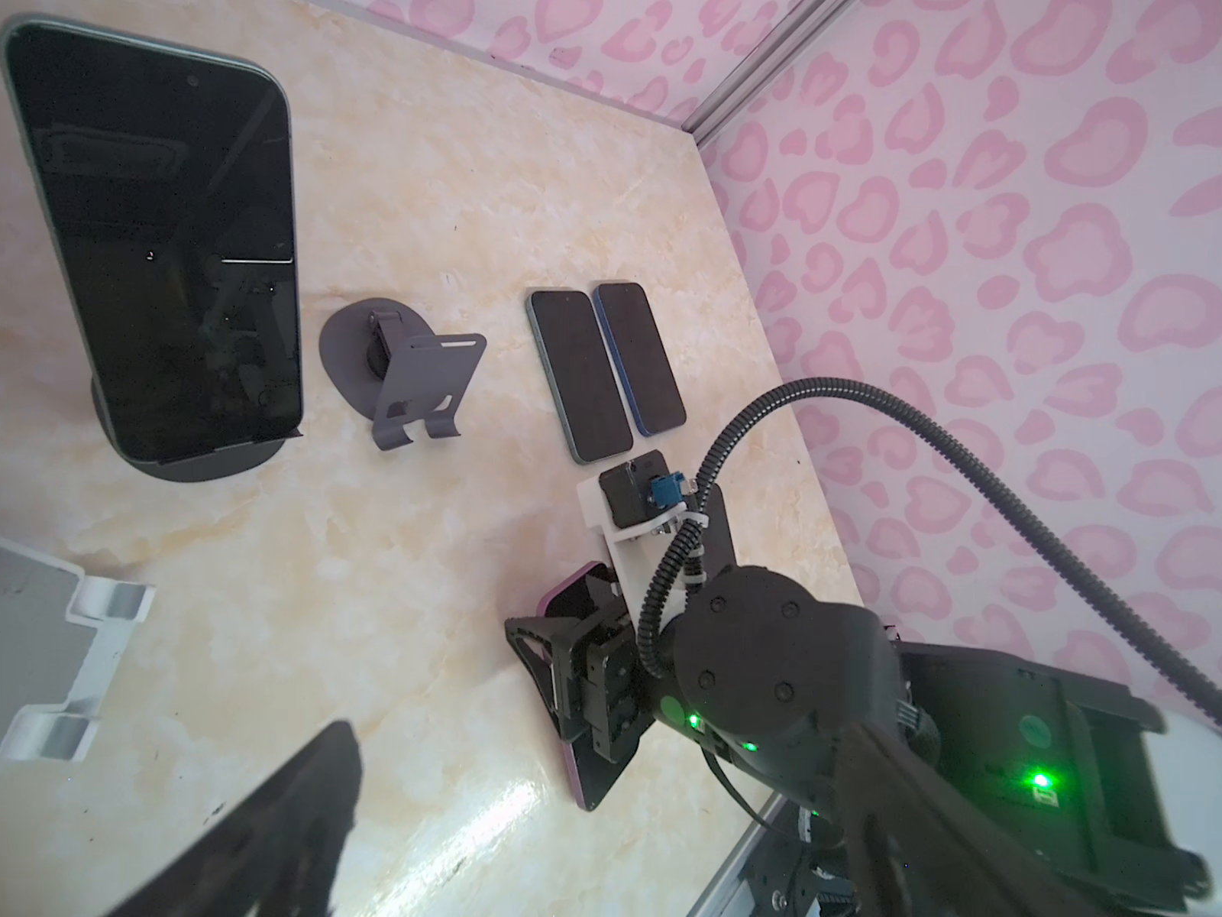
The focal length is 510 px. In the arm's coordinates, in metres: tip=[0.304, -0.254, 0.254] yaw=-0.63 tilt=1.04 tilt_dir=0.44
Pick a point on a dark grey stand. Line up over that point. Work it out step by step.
Dark grey stand: at (401, 371)
Spot straight below the gripper: (300, 713)
Gap right in the picture ≈ 0.008 m
Gap up in the picture ≈ 0.167 m
Picture right, in the arm's axes = (cos(yaw), sin(yaw)) = (cos(-0.63), sin(-0.63)) = (0.808, -0.589)
Picture up, in the arm's axes = (-sin(yaw), cos(yaw)) = (0.589, 0.808)
Move = gap right × picture right + gap up × picture up = 0.008 × (0.808, -0.589) + 0.167 × (0.589, 0.808) = (0.105, 0.130) m
Target = tip + move = (0.304, -0.254) + (0.105, 0.130) = (0.409, -0.124) m
Distance to move = √(0.105² + 0.130²) = 0.167 m
Lined up to begin with (within 0.02 m)? 0.167 ≥ 0.02, so no
